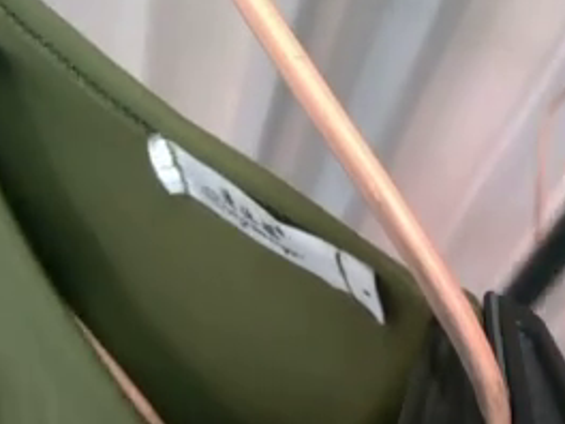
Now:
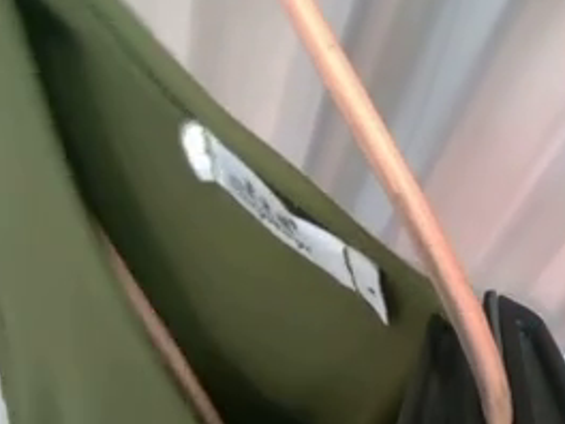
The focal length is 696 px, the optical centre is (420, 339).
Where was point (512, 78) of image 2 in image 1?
[440, 111]
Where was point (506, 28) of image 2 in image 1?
[428, 67]
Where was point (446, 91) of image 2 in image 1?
[377, 122]
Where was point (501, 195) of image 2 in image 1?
[438, 219]
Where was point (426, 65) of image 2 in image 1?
[359, 99]
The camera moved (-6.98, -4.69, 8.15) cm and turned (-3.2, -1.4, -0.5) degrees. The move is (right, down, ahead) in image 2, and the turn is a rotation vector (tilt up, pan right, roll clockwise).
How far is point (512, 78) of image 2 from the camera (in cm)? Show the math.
Match in image 1: (440, 111)
Lens distortion: small
With the camera's turn undone = (440, 111) rotated by (3.2, 1.4, 0.5) degrees = (460, 67)
Parallax in x = 460 - 512 = -52 px
Pixels from centre = 460 - 420 = 40 px
Depth = (focal length * move right - pixels from centre * move ahead) / parallax = (696 * (-6.98) - 40 * 8.15) / (-52) = (-4858.08 - 326) / (-52) = -5184.08 / (-52) = 99.7 cm
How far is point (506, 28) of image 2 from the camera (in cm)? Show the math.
Match in image 1: (428, 67)
Lens distortion: small
With the camera's turn undone = (428, 67) rotated by (3.2, 1.4, 0.5) degrees = (448, 21)
Parallax in x = 448 - 506 = -58 px
Pixels from centre = 448 - 420 = 28 px
Depth = (focal length * move right - pixels from centre * move ahead) / parallax = (696 * (-6.98) - 28 * 8.15) / (-58) = (-4858.08 - 228.2) / (-58) = -5086.28 / (-58) = 87.7 cm
